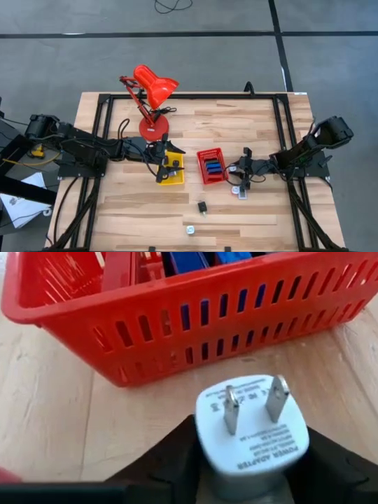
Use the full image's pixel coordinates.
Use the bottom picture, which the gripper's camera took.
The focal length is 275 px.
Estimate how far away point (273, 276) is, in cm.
10.3
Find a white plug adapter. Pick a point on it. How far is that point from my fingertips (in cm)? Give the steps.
Where the fingertips would meet: pixel (242, 428), depth ≈ 10.9 cm
White plug adapter: pixel (251, 435), depth ≈ 7.1 cm
Ahead = object depth − fingertip depth = 7.1 − 10.9 = -3.8 cm
Right of the fingertips ≈ -0.1 cm
Down from the fingertips ≈ -0.5 cm
Straight-line distance = √(ahead² + right² + down²) = √((-3.8)² + (-0.1)² + (-0.5)²) = 3.8 cm
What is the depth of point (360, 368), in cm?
13.9
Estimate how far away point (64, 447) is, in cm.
11.7
